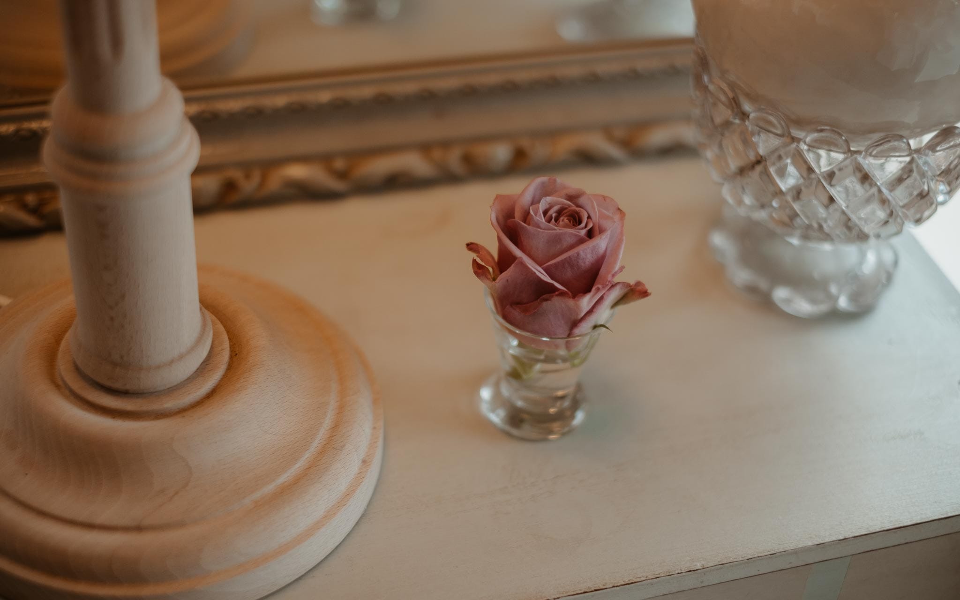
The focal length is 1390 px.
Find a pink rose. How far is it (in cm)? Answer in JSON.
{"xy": [555, 259], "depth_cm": 53.1}
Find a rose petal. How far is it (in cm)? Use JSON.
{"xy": [608, 305], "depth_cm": 54.5}
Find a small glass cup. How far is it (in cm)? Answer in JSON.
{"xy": [535, 380], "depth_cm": 58.1}
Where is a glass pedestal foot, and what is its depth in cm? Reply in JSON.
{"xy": [802, 268], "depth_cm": 68.7}
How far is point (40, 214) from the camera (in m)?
0.641
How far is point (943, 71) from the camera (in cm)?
54.4
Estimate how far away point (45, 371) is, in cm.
52.4
